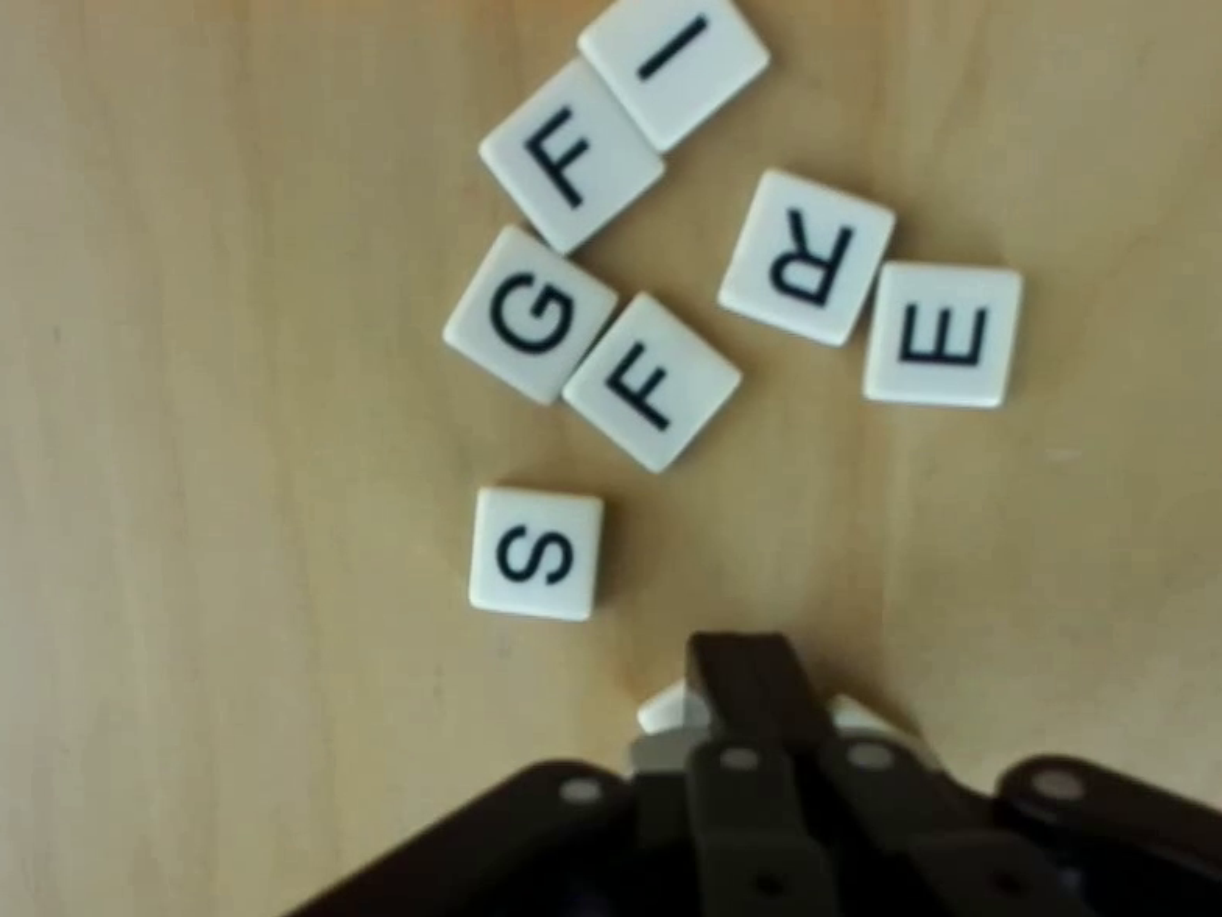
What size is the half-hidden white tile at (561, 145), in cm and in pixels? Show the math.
Real size ≈ 1.9 cm
Opposite edges: (527, 101), (615, 214)
Size in pixels = √((615 - 527)² + (214 - 101)²) = 143 px
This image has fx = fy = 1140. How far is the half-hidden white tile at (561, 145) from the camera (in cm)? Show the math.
Distance = focal length · real size / size in pixels = 1140 · 1.9 / 143 = 15.1 cm
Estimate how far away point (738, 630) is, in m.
0.174
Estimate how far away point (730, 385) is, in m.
0.161
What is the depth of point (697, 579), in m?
0.172
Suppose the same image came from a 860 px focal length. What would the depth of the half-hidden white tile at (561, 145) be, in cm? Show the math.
Distance = focal length · real size / size in pixels = 860 · 1.9 / 143 = 11.4 cm
